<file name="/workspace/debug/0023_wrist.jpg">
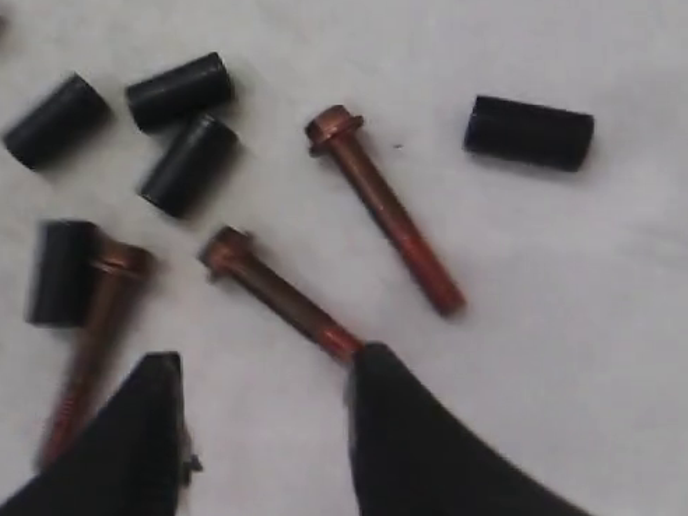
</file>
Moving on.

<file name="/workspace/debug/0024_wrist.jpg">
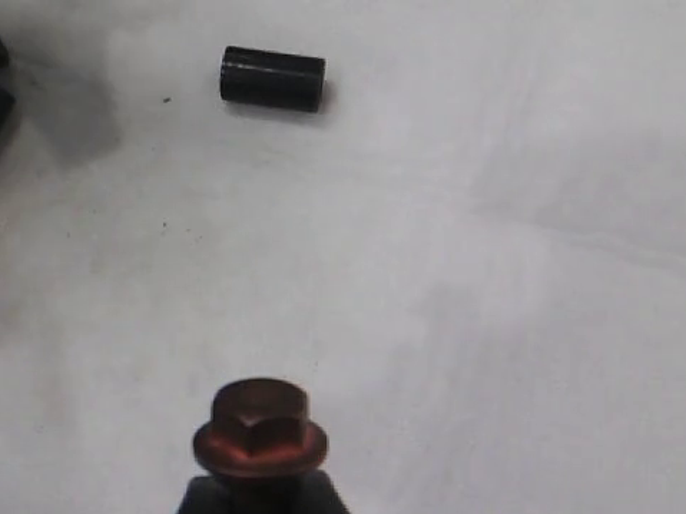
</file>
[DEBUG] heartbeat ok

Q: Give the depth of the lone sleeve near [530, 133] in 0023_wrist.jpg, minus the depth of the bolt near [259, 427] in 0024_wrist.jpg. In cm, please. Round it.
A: 10 centimeters
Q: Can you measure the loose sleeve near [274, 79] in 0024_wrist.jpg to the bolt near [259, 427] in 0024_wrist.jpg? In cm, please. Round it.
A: 16 centimeters
